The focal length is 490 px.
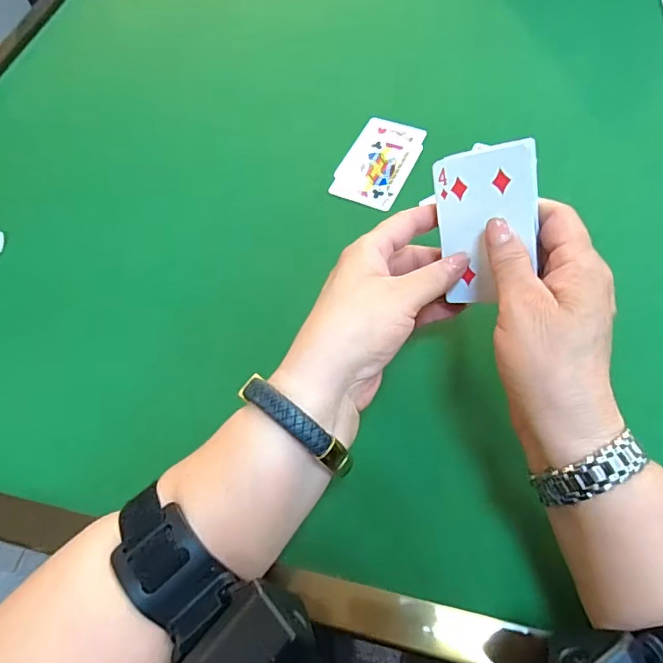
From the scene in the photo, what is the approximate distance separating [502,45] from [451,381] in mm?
400

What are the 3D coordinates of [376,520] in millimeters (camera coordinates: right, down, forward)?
(28, 120, 312)

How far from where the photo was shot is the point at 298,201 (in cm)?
60.6

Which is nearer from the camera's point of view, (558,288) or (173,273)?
(558,288)

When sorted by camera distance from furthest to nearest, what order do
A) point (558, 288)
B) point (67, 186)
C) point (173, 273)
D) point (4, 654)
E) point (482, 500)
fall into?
point (173, 273), point (67, 186), point (482, 500), point (558, 288), point (4, 654)

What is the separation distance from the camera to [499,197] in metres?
0.277

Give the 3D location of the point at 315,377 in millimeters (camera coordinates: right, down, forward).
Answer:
(-8, 23, 244)

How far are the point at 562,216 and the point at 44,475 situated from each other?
1.525 ft

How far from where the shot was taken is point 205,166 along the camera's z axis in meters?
0.571

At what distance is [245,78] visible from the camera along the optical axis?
584 millimetres

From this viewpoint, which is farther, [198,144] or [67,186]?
[198,144]

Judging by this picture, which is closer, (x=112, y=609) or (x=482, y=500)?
(x=112, y=609)

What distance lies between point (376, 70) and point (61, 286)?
0.421 metres

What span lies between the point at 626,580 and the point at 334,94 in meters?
0.553

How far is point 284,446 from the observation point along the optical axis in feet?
0.775

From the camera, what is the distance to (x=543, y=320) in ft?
0.776

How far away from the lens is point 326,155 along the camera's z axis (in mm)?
598

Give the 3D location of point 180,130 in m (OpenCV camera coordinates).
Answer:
(-0.173, -0.230, 0.563)

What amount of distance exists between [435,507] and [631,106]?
427mm

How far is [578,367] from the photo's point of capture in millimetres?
225

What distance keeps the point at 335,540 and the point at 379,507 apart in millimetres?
34

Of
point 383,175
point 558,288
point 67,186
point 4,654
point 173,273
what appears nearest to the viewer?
point 4,654

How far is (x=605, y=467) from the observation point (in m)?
0.218
